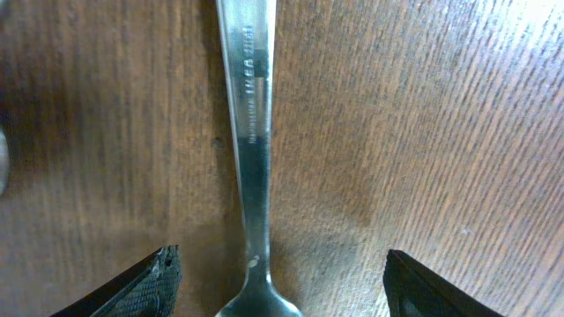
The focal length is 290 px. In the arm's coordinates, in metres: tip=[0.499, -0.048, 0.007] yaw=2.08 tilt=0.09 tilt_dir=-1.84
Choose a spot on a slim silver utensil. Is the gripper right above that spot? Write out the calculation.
Slim silver utensil: pixel (248, 17)
Spot straight below the gripper: (281, 241)
Gap right in the image: about -0.009 m
Gap up in the image: about 0.075 m
Image right, in the arm's axes = (cos(yaw), sin(yaw)) = (cos(2.08), sin(2.08)) = (-0.487, 0.873)
Image up, in the arm's axes = (-sin(yaw), cos(yaw)) = (-0.873, -0.487)
Move = gap right * image right + gap up * image up = -0.009 * (-0.487, 0.873) + 0.075 * (-0.873, -0.487) = (-0.061, -0.044) m
Target = tip + move = (0.499, -0.048) + (-0.061, -0.044) = (0.438, -0.092) m
Length of the move = sqrt((-0.061)^2 + (-0.044)^2) = 0.075 m
Lined up (within 0.02 m)? 0.075 >= 0.02, so no
